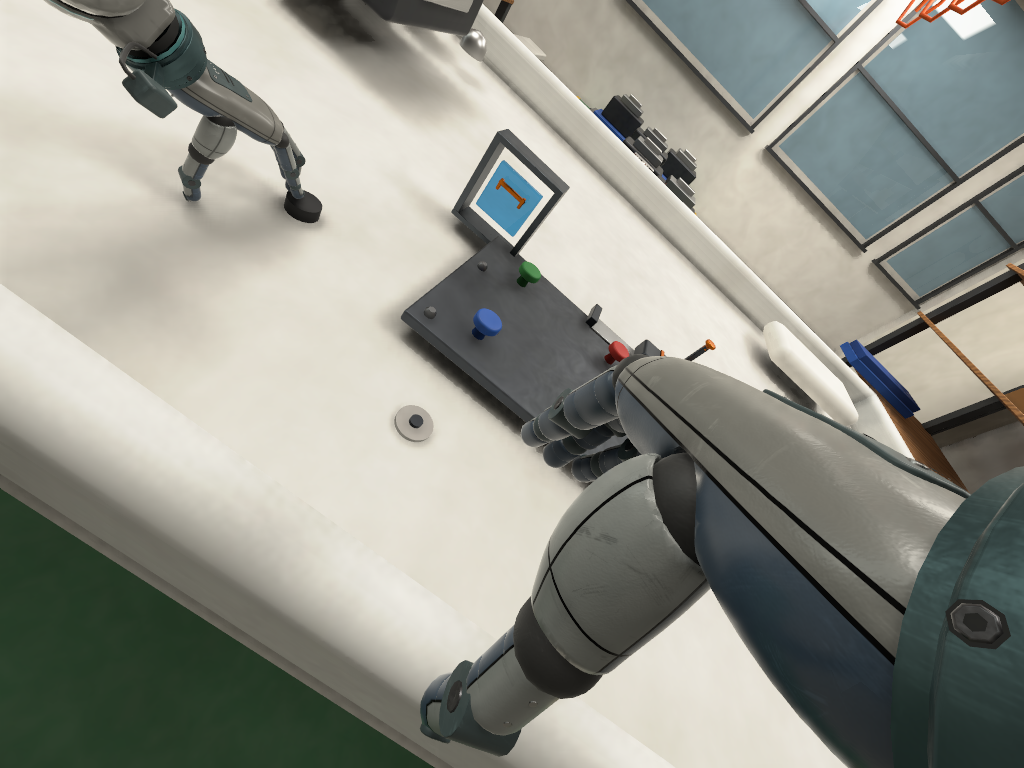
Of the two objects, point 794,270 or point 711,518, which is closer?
point 711,518

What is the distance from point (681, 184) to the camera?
13.266 feet

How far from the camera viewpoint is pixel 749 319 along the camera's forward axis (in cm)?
169.0

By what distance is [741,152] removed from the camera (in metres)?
6.29

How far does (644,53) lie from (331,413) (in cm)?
777.0

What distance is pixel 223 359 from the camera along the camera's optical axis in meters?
0.39

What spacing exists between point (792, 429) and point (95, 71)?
0.79 m

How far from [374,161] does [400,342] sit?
16.03 inches

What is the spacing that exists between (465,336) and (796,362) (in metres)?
1.27

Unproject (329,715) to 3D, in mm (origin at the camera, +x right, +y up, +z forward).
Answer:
(-396, -720, 880)

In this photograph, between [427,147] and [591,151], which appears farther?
[591,151]

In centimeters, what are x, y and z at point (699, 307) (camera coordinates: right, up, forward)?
(63.7, 26.0, 137.6)

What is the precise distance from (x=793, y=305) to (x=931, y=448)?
12.176 feet

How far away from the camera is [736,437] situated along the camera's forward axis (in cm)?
7.2

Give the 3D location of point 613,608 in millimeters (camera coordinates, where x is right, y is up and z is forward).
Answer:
(19, -43, 78)

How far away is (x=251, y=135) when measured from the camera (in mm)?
422

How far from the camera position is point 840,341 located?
7344mm

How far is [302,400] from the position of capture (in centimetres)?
41.2

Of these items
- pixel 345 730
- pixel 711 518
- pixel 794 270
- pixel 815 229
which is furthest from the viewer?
pixel 794 270

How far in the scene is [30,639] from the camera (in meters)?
0.71

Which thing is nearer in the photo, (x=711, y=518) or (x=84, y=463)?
(x=711, y=518)

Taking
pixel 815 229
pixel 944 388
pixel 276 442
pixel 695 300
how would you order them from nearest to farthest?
pixel 276 442 < pixel 695 300 < pixel 944 388 < pixel 815 229

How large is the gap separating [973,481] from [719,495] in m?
6.80
